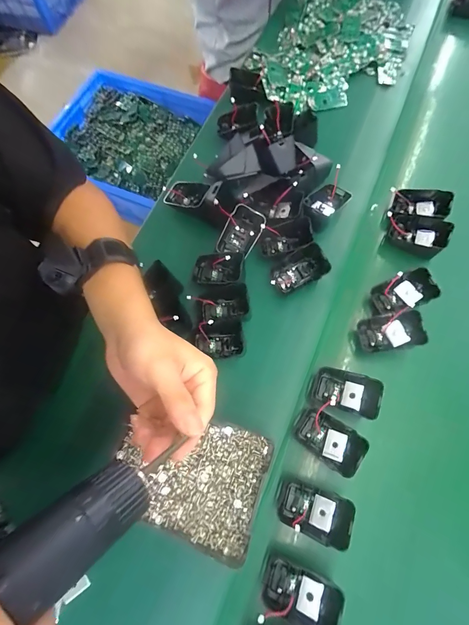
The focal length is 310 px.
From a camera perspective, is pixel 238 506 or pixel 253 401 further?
pixel 253 401

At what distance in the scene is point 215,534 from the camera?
0.984 feet

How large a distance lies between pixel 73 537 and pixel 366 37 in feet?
2.463

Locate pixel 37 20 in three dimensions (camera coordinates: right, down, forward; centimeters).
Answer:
(-102.4, -151.7, 162.7)

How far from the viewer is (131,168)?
921mm

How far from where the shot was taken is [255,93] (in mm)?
505

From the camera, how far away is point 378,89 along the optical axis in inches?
20.96

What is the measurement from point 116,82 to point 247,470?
3.623ft

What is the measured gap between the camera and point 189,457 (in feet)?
1.075

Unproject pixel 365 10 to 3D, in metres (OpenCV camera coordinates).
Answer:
(0.233, -0.538, 0.559)

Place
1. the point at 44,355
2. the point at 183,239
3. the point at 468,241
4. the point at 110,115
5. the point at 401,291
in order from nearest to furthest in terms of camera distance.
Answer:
the point at 44,355 < the point at 401,291 < the point at 183,239 < the point at 468,241 < the point at 110,115

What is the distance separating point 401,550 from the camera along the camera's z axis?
692 mm

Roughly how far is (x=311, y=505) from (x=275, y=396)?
0.473 ft

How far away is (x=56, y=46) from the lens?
169.1cm

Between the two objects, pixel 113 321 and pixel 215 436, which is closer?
pixel 113 321

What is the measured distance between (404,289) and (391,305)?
2.5 centimetres

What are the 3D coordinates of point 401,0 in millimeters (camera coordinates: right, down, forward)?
(314, -587, 590)

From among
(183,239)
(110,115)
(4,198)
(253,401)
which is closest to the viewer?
(4,198)

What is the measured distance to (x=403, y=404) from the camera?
0.648 meters

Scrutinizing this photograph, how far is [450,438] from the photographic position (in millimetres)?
576

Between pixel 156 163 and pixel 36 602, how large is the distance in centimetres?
95.4

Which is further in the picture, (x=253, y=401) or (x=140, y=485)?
(x=253, y=401)

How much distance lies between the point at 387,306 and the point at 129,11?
7.350ft
